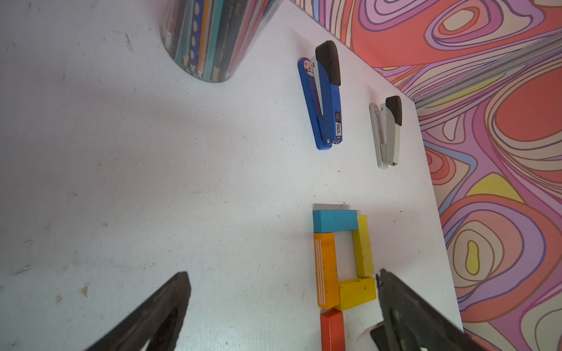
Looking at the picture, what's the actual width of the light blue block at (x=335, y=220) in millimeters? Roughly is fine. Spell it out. twenty-eight millimetres
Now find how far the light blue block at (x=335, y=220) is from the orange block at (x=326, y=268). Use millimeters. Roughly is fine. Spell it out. sixty-one millimetres
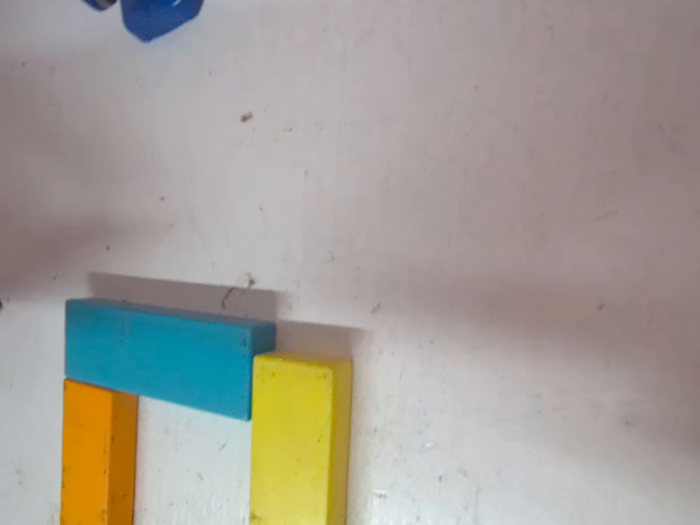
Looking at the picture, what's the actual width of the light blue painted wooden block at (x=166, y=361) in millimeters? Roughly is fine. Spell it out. thirty-one millimetres
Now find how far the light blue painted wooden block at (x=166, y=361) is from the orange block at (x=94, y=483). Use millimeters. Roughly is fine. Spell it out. sixty-four millimetres
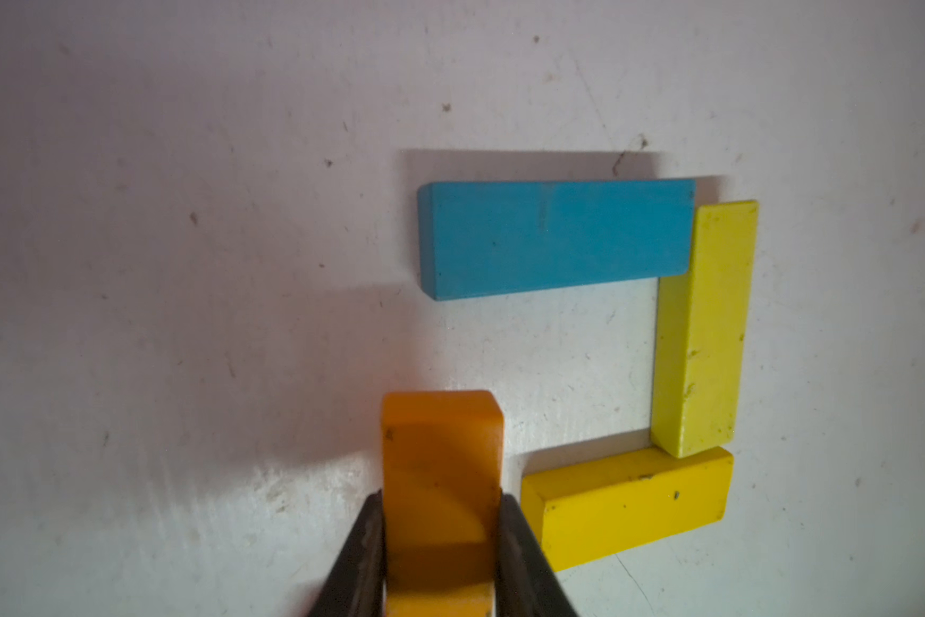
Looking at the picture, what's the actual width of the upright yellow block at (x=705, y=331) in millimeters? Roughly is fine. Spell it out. thirty-two millimetres
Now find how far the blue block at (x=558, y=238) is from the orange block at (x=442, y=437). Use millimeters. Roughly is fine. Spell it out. sixty millimetres
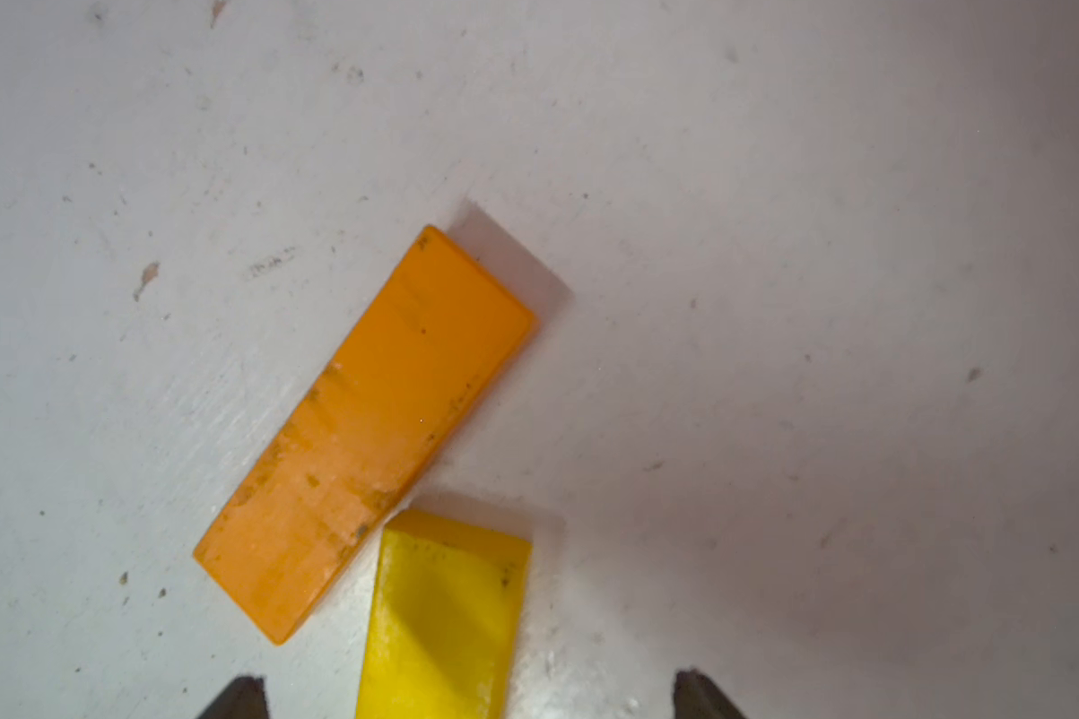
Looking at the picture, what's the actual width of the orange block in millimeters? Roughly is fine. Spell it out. twenty-nine millimetres
